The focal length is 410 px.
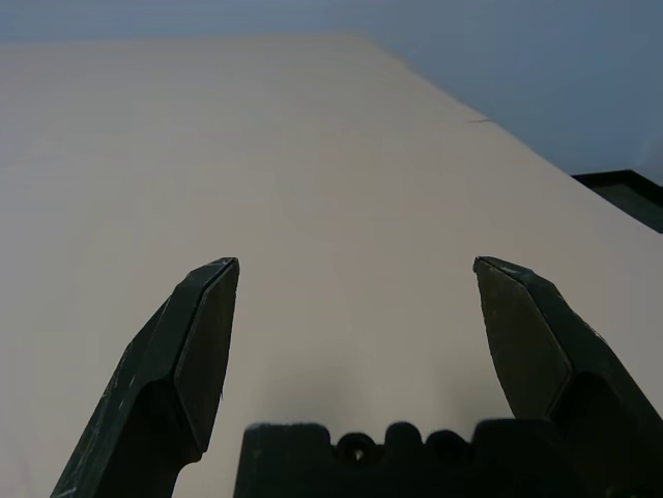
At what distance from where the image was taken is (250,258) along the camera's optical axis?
265 mm

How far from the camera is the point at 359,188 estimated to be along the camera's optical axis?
13.52 inches

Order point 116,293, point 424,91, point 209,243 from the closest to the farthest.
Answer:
point 116,293 → point 209,243 → point 424,91

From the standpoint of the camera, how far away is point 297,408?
17.9cm

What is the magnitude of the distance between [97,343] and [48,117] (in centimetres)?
40.3

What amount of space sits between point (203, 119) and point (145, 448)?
0.458 meters

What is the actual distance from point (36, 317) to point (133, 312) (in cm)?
5.1

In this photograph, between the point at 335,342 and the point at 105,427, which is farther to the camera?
the point at 335,342

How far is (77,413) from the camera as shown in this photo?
0.177 metres

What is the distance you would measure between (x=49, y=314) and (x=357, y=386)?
0.567 feet

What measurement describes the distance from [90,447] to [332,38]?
873 millimetres

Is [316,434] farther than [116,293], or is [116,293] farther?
[116,293]

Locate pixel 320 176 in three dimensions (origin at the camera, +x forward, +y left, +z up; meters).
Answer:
(0.360, 0.004, 0.063)

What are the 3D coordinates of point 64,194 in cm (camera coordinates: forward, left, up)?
(33.4, 21.3, 4.4)

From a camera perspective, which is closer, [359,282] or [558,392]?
[558,392]

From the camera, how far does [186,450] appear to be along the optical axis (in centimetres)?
8.7

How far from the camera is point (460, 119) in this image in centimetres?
48.1

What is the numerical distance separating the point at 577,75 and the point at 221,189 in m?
1.006

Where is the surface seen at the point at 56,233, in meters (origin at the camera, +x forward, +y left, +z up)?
(0.288, 0.190, 0.010)

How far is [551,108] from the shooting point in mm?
1019

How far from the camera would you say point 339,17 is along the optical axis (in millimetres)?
775

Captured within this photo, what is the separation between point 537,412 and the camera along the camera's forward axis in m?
0.085

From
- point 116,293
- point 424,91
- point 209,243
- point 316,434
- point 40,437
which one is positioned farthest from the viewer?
point 424,91
